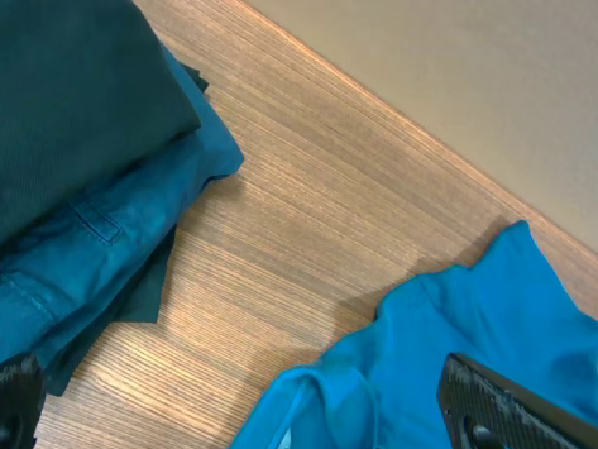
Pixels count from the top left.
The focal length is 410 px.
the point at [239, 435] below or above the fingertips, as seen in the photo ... below
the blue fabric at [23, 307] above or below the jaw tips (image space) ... above
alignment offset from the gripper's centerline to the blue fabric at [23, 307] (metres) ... left by 0.11 / down by 0.06
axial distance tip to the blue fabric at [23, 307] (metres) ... 0.10
